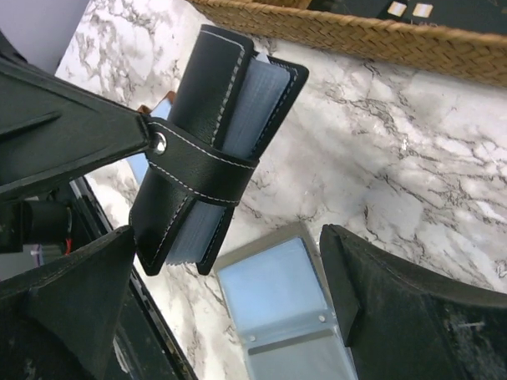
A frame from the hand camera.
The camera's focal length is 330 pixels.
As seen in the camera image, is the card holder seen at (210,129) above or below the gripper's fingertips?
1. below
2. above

2

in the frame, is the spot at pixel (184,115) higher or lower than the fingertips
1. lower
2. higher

2

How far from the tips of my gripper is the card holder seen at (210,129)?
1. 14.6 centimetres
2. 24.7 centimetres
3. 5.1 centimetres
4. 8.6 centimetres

3

